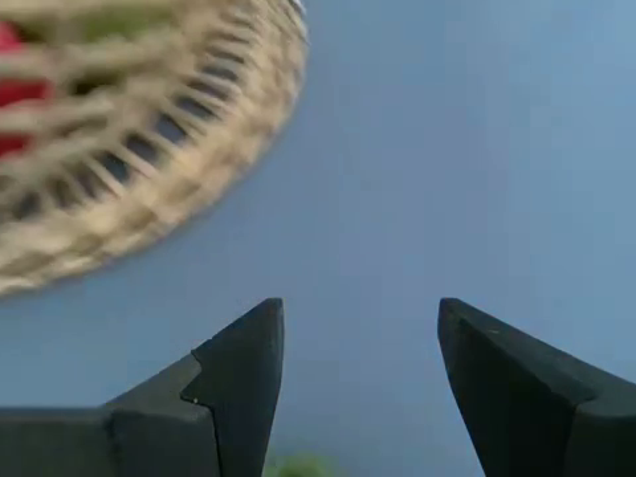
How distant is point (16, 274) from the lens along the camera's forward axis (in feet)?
0.58

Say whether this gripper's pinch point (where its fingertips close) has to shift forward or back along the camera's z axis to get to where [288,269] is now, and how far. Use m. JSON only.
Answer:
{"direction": "forward", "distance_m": 0.097}

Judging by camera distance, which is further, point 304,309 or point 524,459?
point 304,309

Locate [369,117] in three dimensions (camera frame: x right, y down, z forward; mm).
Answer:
(31, -73, 259)

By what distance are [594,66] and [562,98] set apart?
0.183 feet

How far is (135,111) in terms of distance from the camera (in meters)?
0.18

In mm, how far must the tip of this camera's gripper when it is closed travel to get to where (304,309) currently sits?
92

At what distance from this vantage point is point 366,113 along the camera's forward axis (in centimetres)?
26.0

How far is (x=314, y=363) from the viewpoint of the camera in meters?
0.19

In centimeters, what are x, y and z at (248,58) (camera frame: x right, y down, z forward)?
(-4.1, -10.7, 25.6)

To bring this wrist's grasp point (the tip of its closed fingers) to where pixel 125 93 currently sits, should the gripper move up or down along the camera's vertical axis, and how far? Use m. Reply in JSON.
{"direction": "up", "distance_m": 0.075}

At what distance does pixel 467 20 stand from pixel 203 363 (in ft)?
1.11

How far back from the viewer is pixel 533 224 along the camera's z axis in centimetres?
24.8

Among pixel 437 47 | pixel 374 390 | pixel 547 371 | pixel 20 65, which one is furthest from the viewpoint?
pixel 437 47

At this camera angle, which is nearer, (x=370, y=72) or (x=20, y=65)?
(x=20, y=65)

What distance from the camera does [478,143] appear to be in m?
0.27

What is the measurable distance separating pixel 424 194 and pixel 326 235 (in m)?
0.07

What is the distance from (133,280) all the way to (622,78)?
0.37m

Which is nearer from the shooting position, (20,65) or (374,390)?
(20,65)

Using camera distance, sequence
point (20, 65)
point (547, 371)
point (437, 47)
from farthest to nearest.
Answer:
point (437, 47) > point (20, 65) > point (547, 371)

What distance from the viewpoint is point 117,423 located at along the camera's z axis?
0.120 ft

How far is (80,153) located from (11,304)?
0.07 m

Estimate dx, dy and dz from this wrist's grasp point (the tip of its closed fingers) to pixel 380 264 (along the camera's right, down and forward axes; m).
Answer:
(0.021, -0.007, 0.108)

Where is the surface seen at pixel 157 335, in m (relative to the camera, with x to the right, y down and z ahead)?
(-0.068, 0.041, 0.181)

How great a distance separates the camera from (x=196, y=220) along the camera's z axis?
20.8cm

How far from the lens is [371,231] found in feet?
0.74

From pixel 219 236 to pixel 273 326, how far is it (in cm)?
12.5
